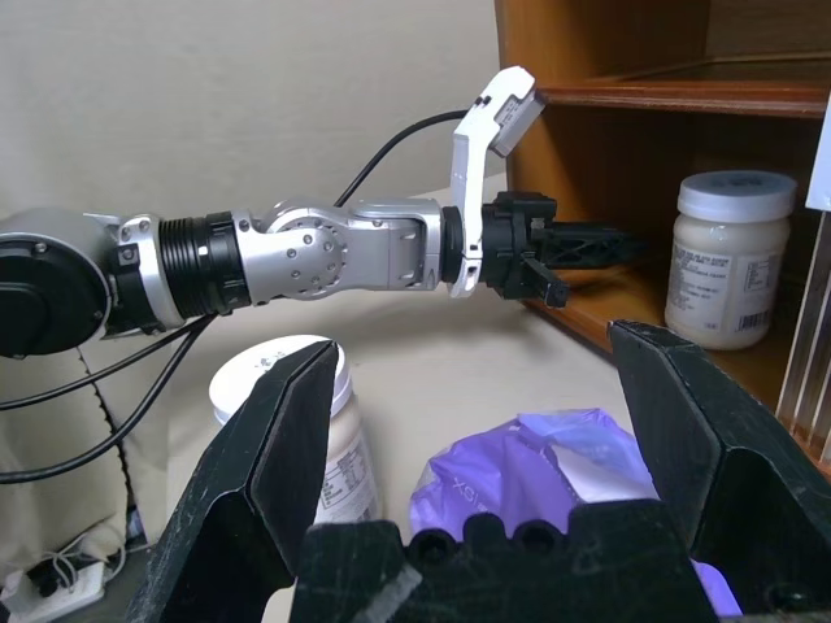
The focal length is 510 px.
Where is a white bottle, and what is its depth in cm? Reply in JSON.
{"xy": [731, 230], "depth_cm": 24.5}
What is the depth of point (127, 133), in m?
0.777
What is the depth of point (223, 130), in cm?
81.6
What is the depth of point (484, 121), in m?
0.265
